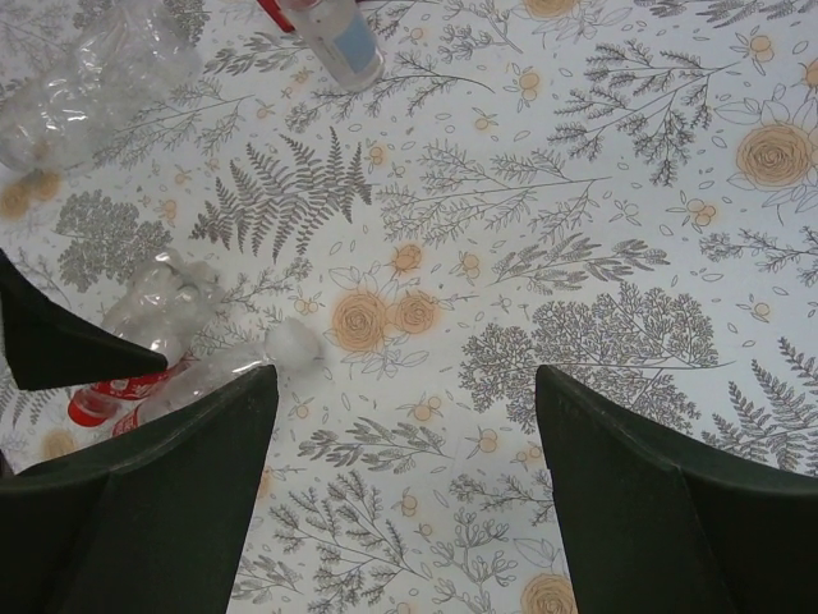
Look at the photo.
distance between the small round whitish plastic cap at pixel (294,346) and the small bottle at pixel (334,26): 209 mm
the small round whitish plastic cap at pixel (294,346) physical width: 33 mm
